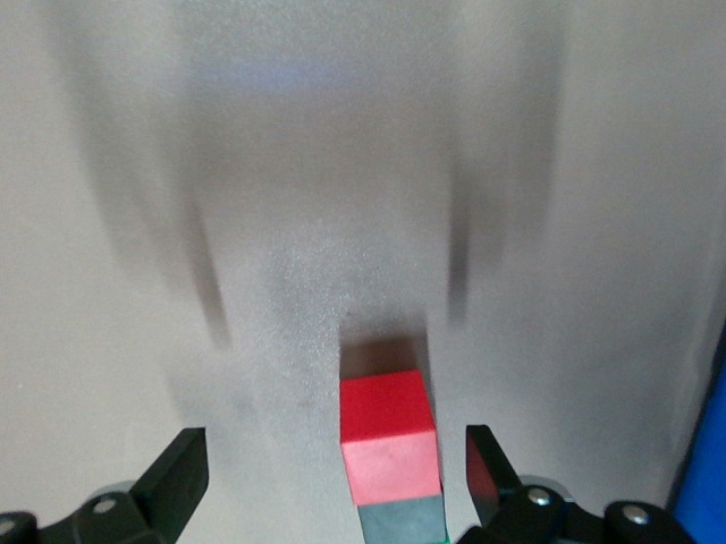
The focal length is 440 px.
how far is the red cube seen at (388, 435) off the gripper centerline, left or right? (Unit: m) right: 0.019
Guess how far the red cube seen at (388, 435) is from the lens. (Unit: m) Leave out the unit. 0.158
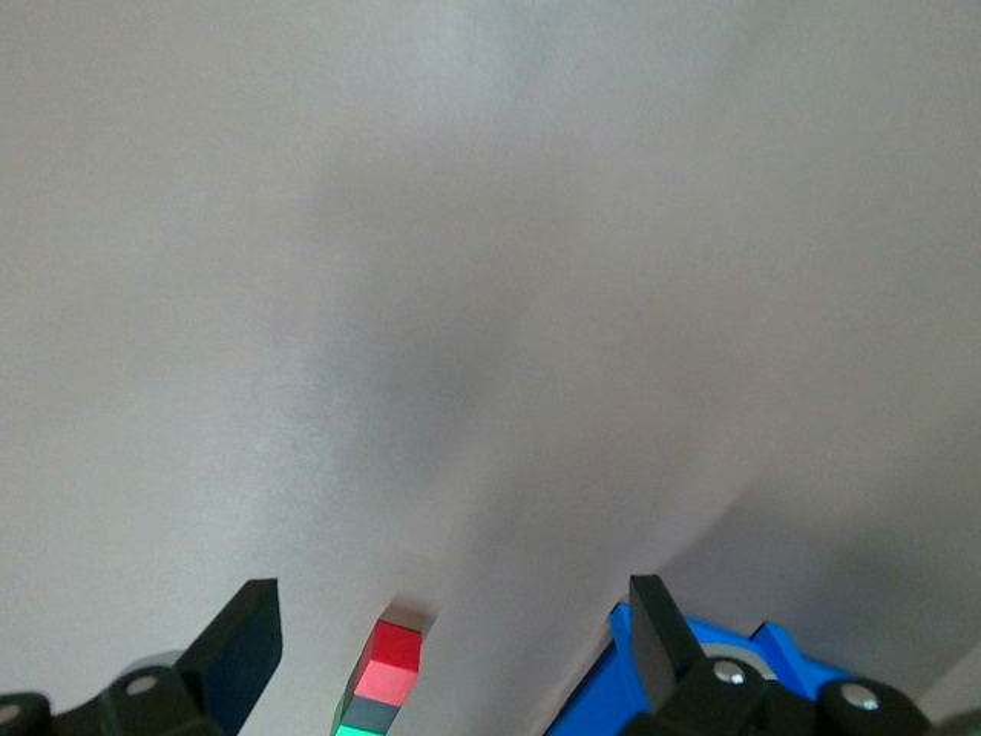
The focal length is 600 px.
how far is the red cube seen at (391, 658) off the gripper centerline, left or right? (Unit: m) left: 0.057
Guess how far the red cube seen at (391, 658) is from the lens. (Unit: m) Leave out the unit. 0.405
